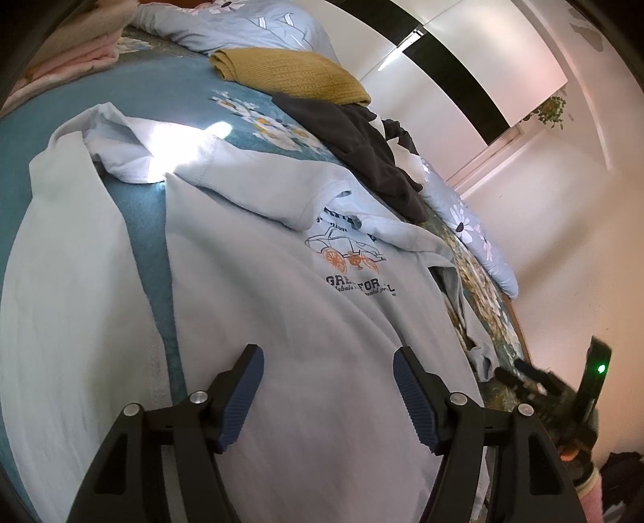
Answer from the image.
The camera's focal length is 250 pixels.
In this picture, how far from the camera is the surface at 173,410?
=> 66 millimetres.
In this picture, how far from the camera is the surface at 194,244?
=> 125 millimetres.
In this picture, how far from the camera is the surface at 496,371?
=> 308 millimetres.
